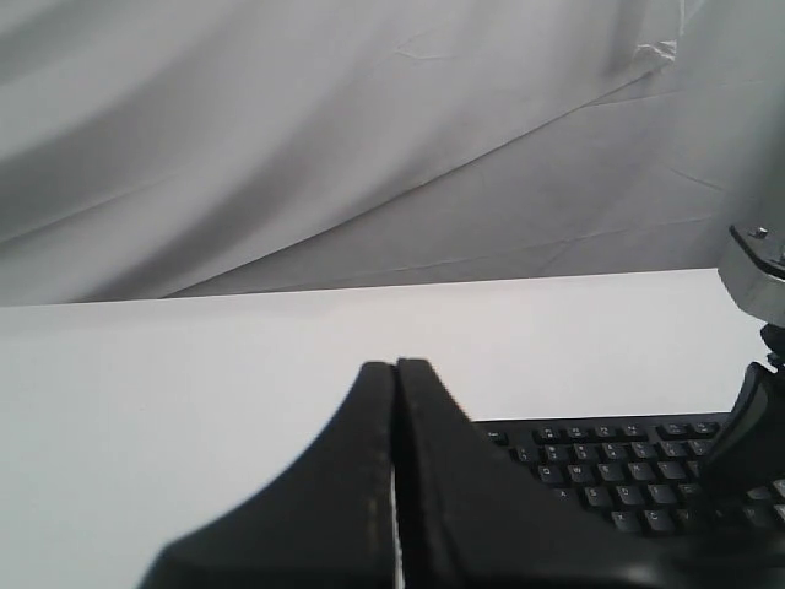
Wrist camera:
Determine the axial distance between the fingertips and the keyboard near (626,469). (in inches)
5.0 inches.

On which side, left or right, of the fingers is the keyboard?
Right.

In the eye-in-hand camera, how far vertically is the keyboard from the gripper's approach line, in inches?
Down: 4.4 inches.

